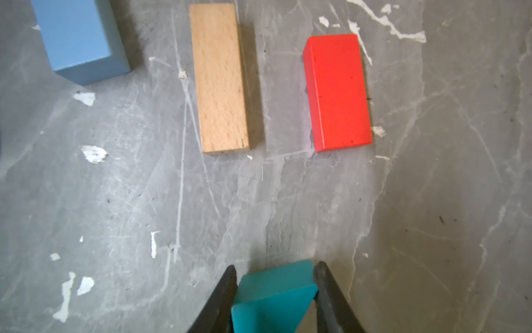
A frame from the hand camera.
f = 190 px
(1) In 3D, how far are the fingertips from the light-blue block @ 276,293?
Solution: Distance from the fingertips to the light-blue block @ 276,293: 1 cm.
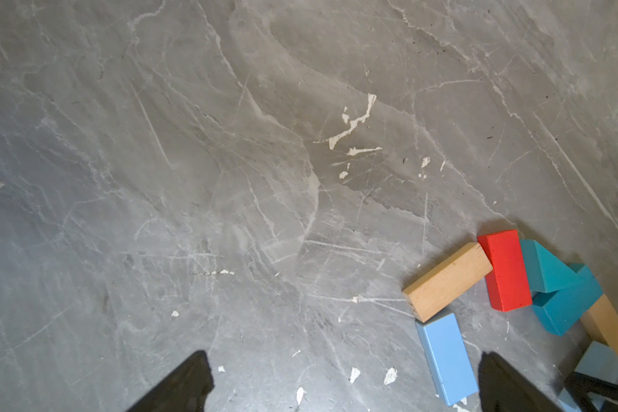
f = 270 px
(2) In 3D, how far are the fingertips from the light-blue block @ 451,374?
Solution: Distance from the fingertips to the light-blue block @ 451,374: 16 cm.
